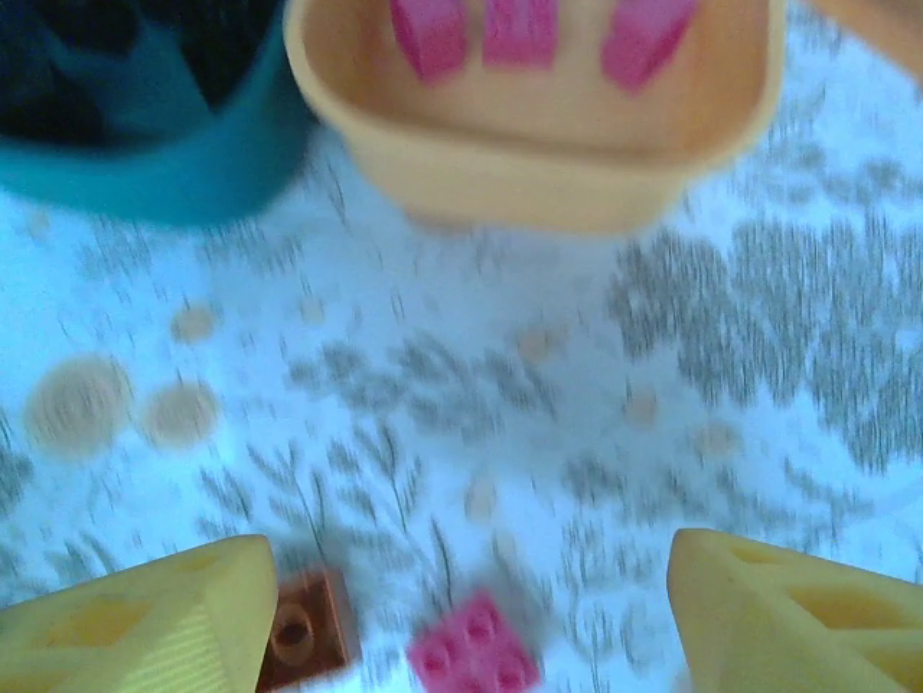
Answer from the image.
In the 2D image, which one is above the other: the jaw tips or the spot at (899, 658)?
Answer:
In the 2D image, the jaw tips are above the spot at (899, 658).
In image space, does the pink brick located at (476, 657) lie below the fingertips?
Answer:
Yes.
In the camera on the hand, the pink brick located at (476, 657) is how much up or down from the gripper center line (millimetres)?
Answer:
Nudge it 86 mm down.
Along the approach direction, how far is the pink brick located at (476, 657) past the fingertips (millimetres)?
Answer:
Something like 45 mm.
